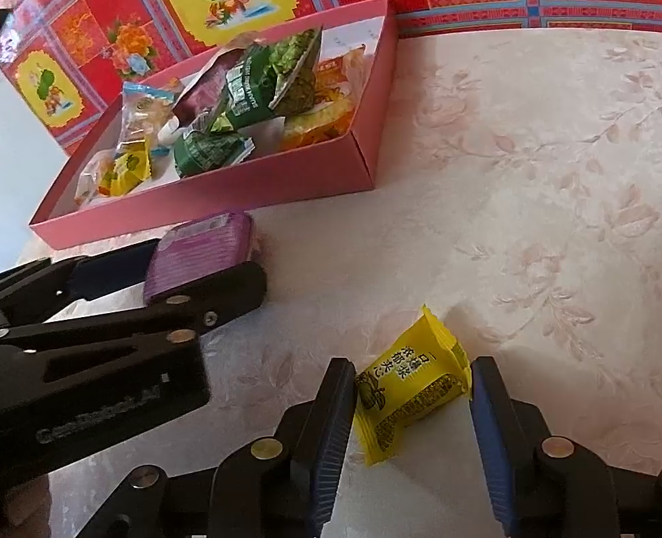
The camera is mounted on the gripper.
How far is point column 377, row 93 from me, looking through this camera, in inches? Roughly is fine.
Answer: Its depth is about 8 in.
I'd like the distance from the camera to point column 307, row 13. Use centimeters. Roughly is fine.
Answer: About 27 cm.
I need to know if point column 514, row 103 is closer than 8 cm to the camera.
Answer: No
